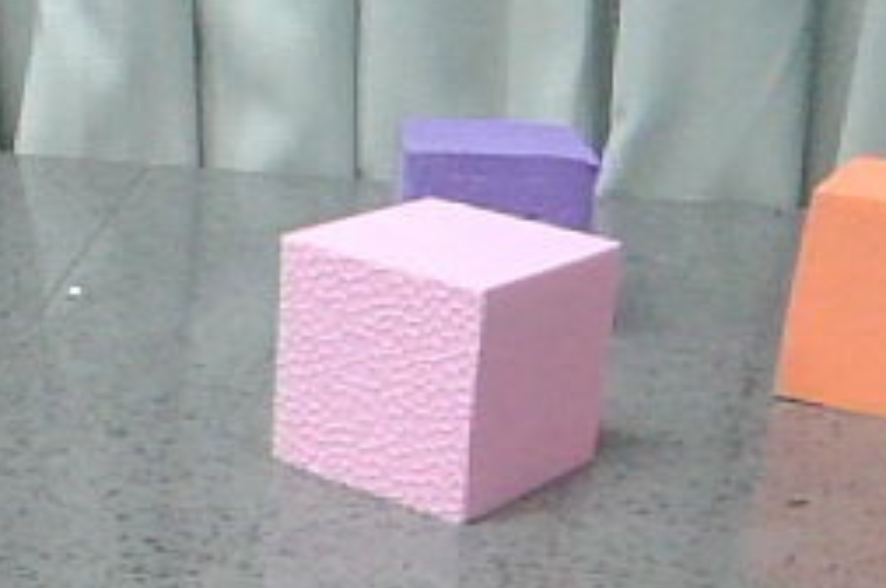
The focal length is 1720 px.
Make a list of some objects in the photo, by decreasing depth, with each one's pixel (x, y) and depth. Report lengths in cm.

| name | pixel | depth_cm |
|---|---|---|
| purple cube | [502, 166] | 52.8 |
| pink cube | [443, 358] | 40.1 |

